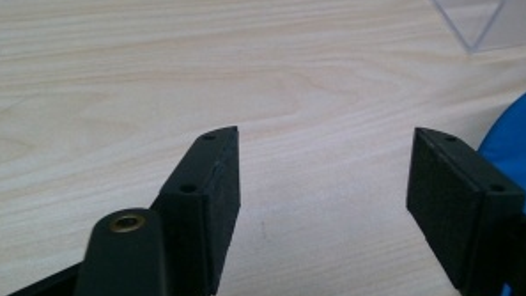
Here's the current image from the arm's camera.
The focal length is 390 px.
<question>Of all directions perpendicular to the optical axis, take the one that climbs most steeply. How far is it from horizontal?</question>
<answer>32 deg</answer>
